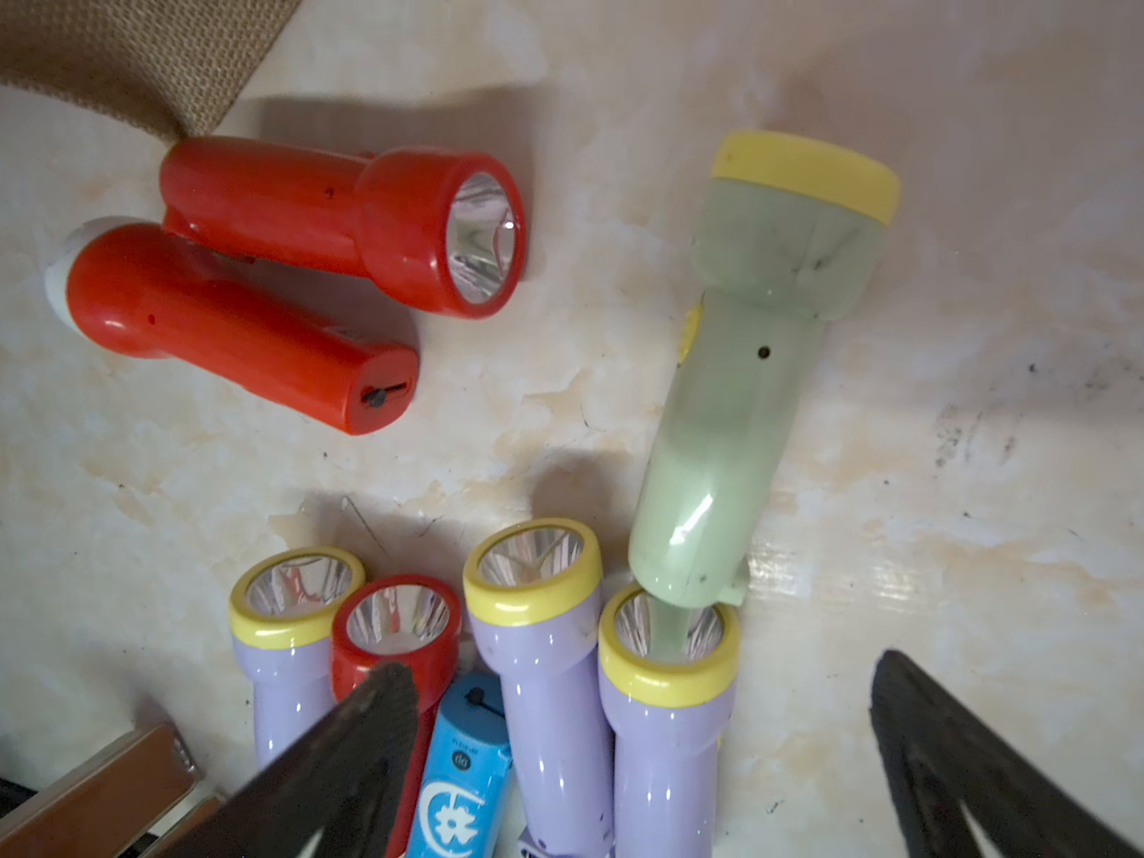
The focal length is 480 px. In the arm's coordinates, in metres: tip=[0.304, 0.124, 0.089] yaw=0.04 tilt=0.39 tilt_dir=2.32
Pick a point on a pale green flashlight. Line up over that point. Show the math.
Pale green flashlight: at (739, 385)
Going straight down, the gripper lands at: (688, 570)
Offset right in the image ≈ 0.013 m
Offset up in the image ≈ 0.052 m
Image right, in the arm's axes = (cos(yaw), sin(yaw)) = (cos(0.04), sin(0.04)) = (0.999, 0.040)
Image up, in the arm's axes = (-sin(yaw), cos(yaw)) = (-0.040, 0.999)
Move = offset right × image right + offset up × image up = 0.013 × (0.999, 0.040) + 0.052 × (-0.040, 0.999) = (0.011, 0.052) m
New position = tip + move = (0.304, 0.124) + (0.011, 0.052) = (0.315, 0.176) m
Distance to move = √(0.011² + 0.052²) = 0.053 m
Lined up before the move (within 0.02 m)? 0.053 ≥ 0.02, so no
